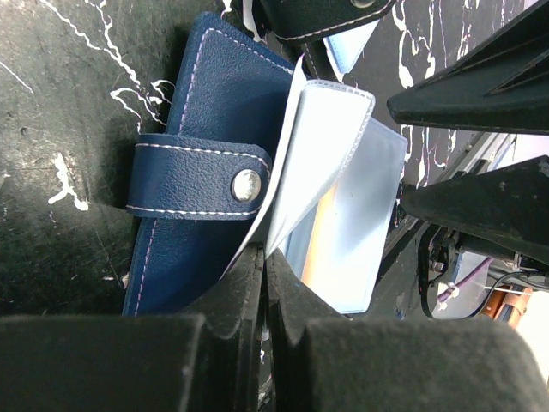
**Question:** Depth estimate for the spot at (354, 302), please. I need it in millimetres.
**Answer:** 193 millimetres

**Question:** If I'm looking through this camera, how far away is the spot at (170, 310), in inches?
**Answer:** 5 inches

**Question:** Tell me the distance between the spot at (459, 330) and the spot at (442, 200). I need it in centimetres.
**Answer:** 17 centimetres

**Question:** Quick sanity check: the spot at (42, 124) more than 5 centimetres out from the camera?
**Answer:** yes

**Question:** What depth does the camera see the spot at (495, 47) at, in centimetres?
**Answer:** 15 centimetres

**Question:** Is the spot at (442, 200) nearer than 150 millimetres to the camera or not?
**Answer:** no

